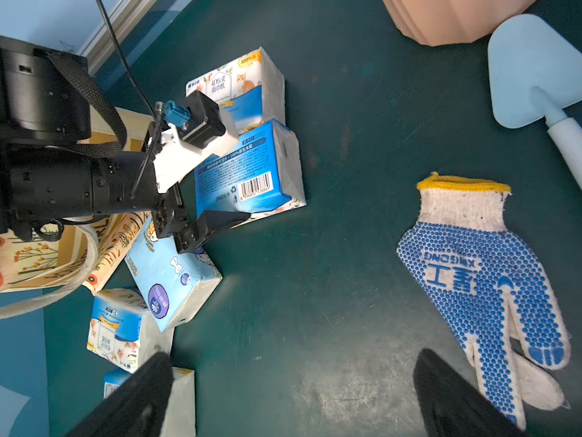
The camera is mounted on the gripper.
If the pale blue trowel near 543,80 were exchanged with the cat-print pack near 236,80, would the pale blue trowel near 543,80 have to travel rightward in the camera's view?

no

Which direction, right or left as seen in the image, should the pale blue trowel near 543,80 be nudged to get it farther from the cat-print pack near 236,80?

right

